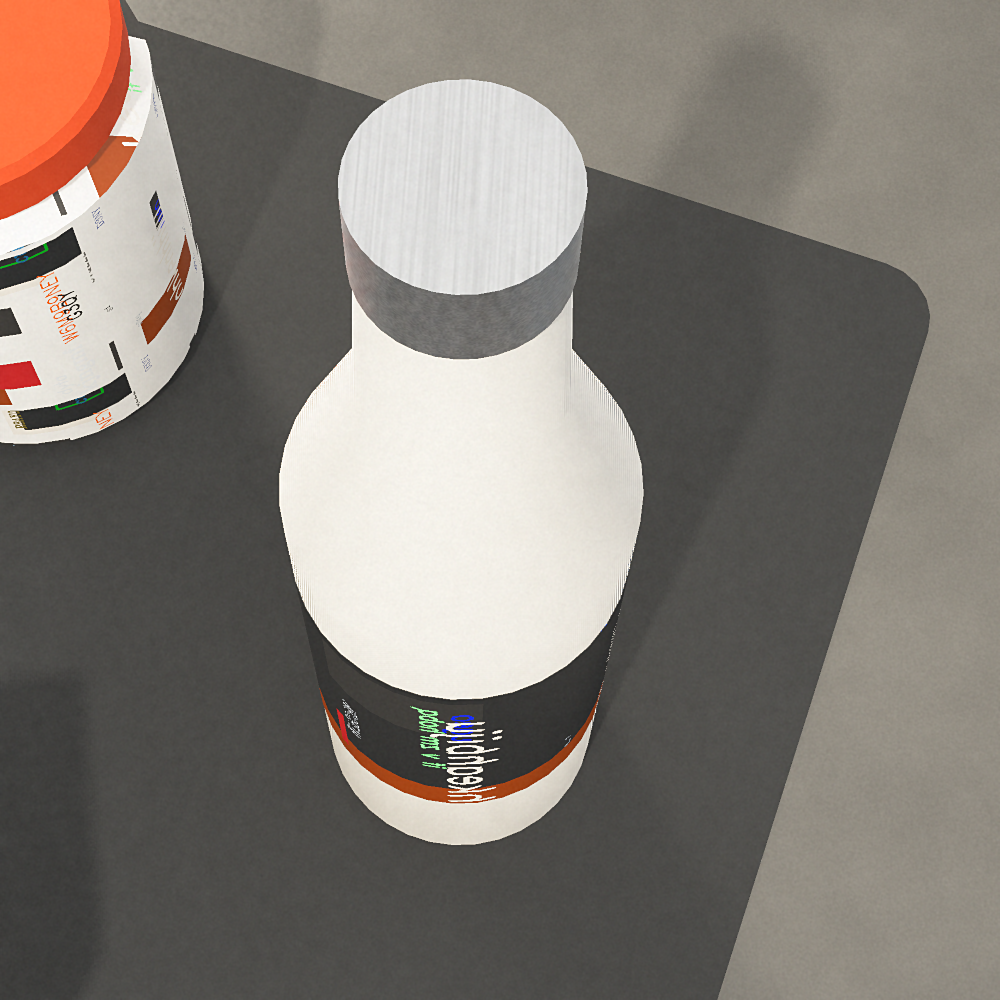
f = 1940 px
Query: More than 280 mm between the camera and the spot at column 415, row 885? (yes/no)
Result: Yes.
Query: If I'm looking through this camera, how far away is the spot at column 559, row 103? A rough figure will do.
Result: 511 mm.
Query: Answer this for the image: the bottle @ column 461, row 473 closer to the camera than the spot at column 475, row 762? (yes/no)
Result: Yes.
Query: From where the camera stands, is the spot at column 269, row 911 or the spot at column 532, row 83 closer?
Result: The spot at column 269, row 911.
